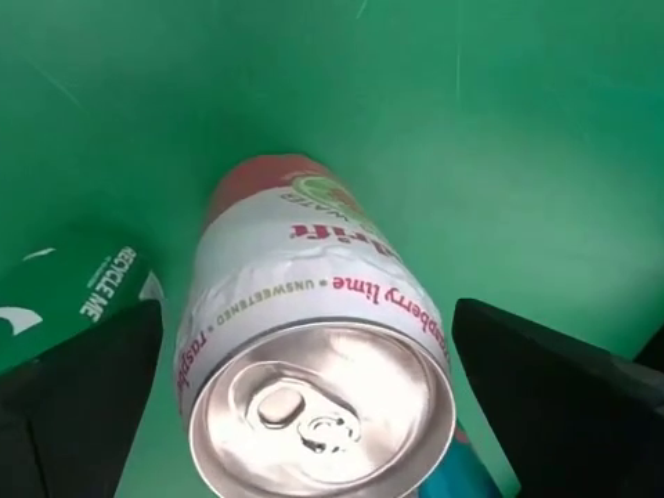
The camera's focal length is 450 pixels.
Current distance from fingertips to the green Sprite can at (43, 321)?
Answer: 7.8cm
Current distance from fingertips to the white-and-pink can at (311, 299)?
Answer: 2.2cm
